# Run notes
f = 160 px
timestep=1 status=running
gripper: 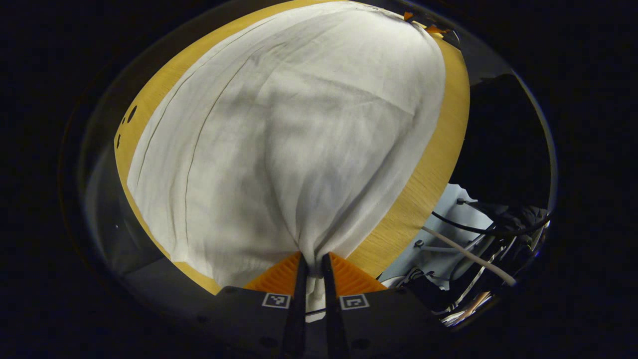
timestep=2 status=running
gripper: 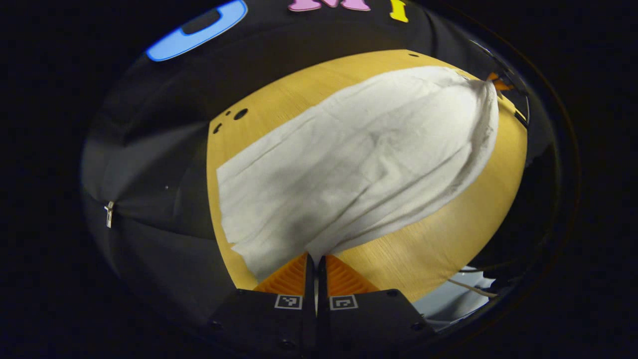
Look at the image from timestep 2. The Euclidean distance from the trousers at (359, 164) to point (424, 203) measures 4 in.
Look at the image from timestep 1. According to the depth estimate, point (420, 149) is 6 in from the camera.
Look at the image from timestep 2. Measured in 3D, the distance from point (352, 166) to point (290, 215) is 4 in.
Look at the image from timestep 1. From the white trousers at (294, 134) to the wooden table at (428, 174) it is 6 in.
